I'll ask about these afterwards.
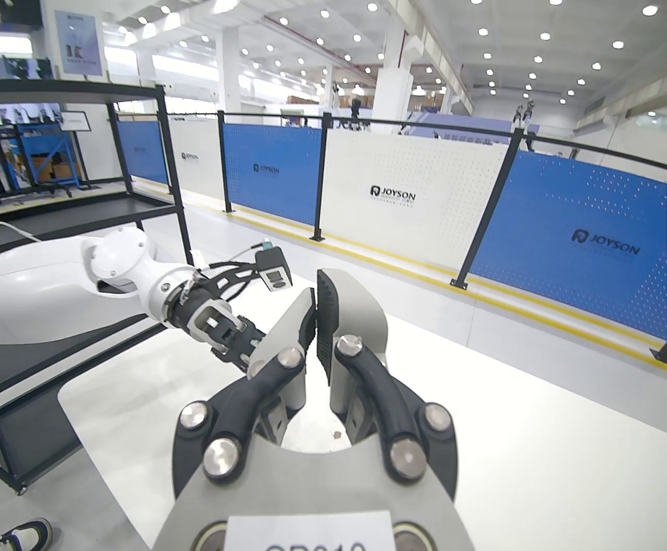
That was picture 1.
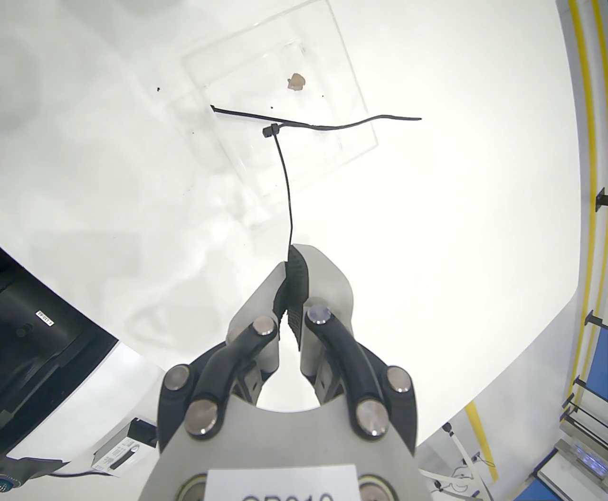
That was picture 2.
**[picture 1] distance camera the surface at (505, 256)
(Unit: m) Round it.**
It's roughly 1.2 m from the lens.

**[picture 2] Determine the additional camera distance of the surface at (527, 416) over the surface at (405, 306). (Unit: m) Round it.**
Just about 2.2 m.

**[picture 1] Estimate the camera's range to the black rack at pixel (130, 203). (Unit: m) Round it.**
0.7 m from the camera.

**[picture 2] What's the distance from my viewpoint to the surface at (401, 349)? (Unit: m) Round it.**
Its depth is about 0.3 m.

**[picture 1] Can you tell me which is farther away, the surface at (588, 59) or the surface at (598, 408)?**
The surface at (588, 59), I'd say.

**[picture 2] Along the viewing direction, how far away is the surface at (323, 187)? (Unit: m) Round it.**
Around 0.2 m.

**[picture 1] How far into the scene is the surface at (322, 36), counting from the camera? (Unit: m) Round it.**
3.7 m or so.

